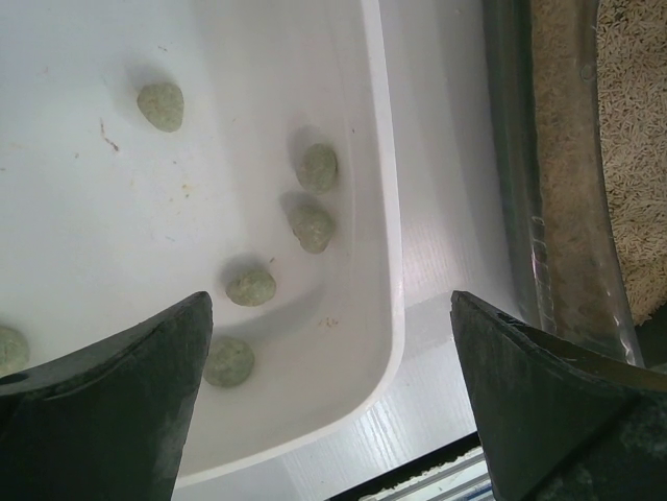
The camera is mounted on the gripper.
Q: How far does the arm still need to advance before the fingertips are even with the white tray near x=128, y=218? Measure in cm. Round it. Write numbers in words.
A: nine centimetres
Q: Do I correct left or right to get aligned with the white tray?
A: left
